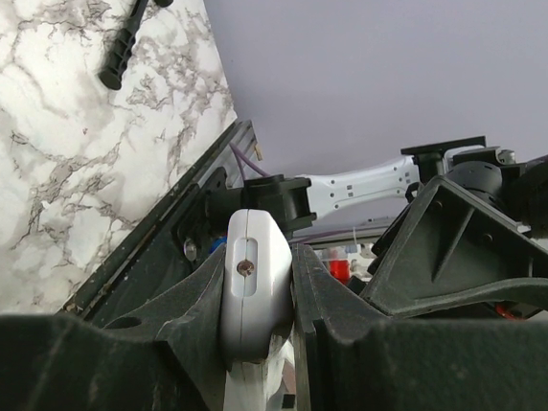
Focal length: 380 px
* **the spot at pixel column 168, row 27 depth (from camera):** 0.514 m
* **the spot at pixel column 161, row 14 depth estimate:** 0.501 m
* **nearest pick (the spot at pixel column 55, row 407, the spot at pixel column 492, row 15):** the spot at pixel column 55, row 407
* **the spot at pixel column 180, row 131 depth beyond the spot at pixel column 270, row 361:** 0.401 m
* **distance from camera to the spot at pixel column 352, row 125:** 0.744 m
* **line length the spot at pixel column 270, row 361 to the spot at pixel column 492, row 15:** 0.715 m
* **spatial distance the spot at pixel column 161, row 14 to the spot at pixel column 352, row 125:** 0.403 m
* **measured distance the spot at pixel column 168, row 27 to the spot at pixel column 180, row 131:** 0.145 m
